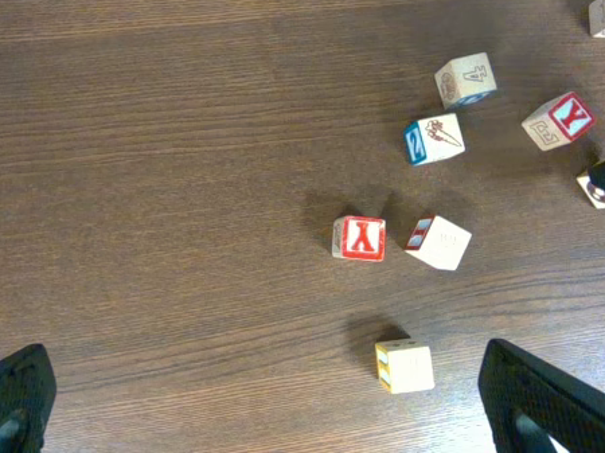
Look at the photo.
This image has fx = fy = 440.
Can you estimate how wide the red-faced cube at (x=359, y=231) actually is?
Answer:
I'd estimate 1.4 inches.
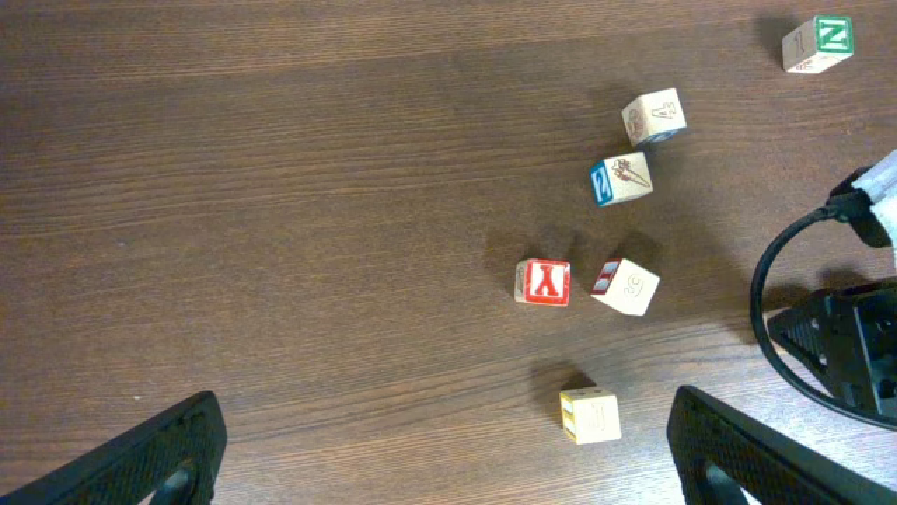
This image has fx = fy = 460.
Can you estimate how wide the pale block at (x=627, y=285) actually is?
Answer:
I'd estimate 1.5 inches.
